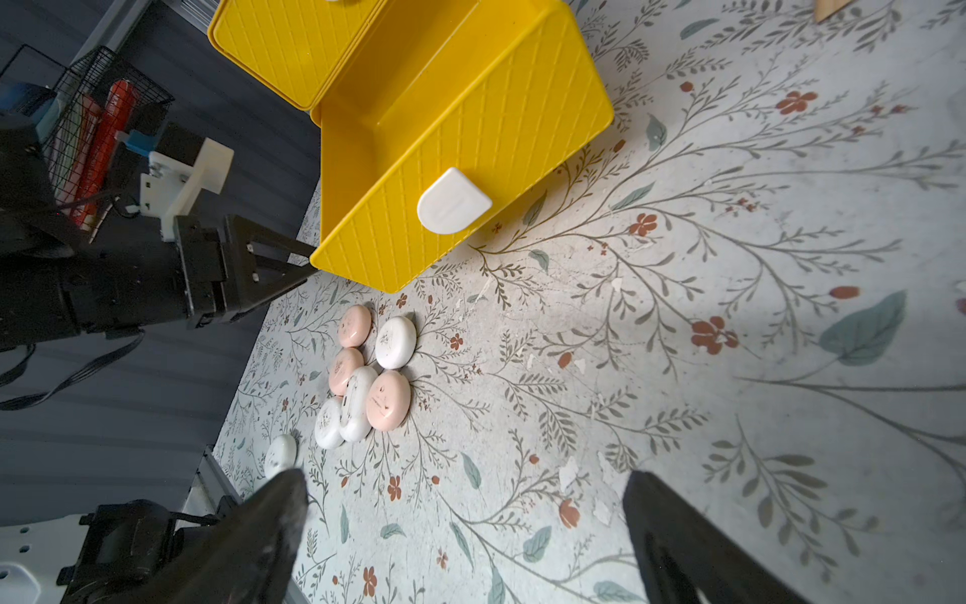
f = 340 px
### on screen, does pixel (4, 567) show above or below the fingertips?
Below.

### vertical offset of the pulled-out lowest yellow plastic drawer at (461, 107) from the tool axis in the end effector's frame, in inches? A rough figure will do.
Up by 4 inches.

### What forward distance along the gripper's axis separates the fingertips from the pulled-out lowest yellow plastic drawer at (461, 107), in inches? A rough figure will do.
Approximately 4 inches.

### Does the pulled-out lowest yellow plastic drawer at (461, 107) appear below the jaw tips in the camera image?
No.

